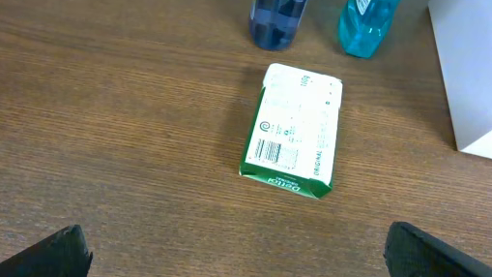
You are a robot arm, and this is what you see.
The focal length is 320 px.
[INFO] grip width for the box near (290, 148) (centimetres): 5.4
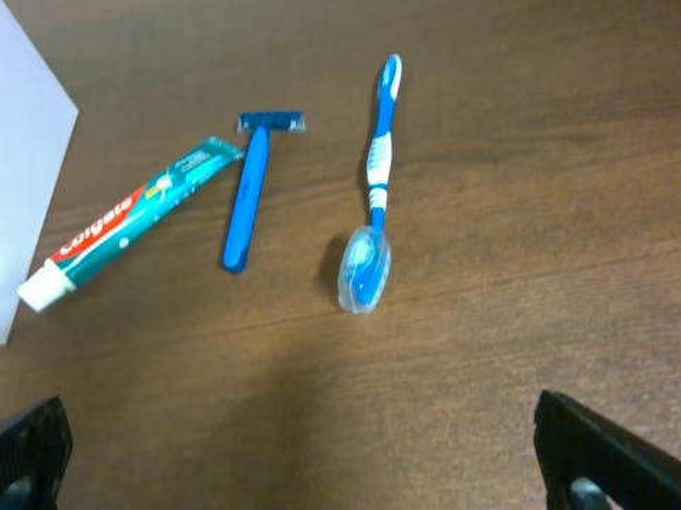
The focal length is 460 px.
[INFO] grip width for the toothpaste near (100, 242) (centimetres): 2.3
